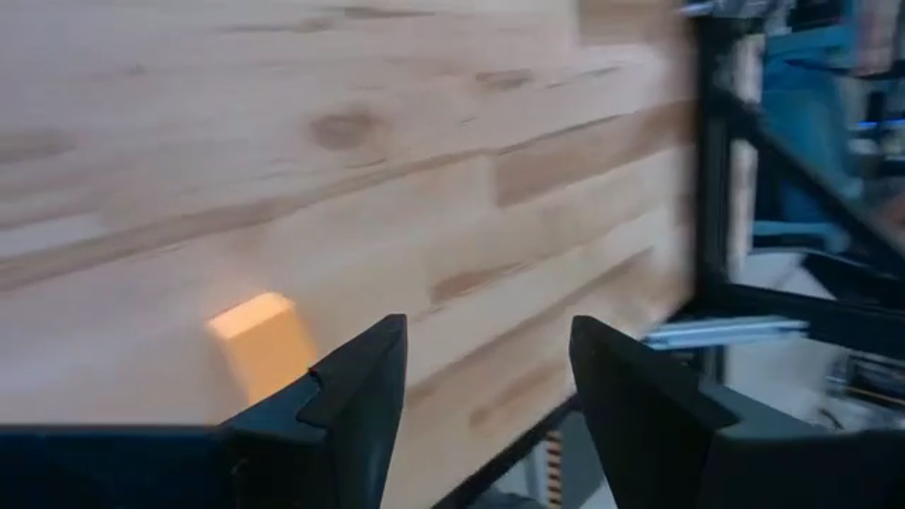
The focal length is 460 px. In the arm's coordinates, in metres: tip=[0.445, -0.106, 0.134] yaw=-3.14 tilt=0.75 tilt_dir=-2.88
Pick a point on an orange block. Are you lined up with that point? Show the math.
Orange block: at (265, 344)
Where the gripper would land, going straight down: (273, 260)
Gap right in the picture ≈ -0.016 m
Gap up in the picture ≈ -0.030 m
Picture right, in the arm's axes = (cos(yaw), sin(yaw)) = (cos(-3.14), sin(-3.14)) = (-1.000, -0.002)
Picture up, in the arm's axes = (-sin(yaw), cos(yaw)) = (0.002, -1.000)
Move = gap right * picture right + gap up * picture up = -0.016 * (-1.000, -0.002) + (-0.030) * (0.002, -1.000) = (0.016, 0.030) m
New position = tip + move = (0.445, -0.106) + (0.016, 0.030) = (0.461, -0.076) m
Length of the move = sqrt(0.016^2 + 0.030^2) = 0.034 m
Lined up (within 0.02 m)? 0.034 >= 0.02, so no
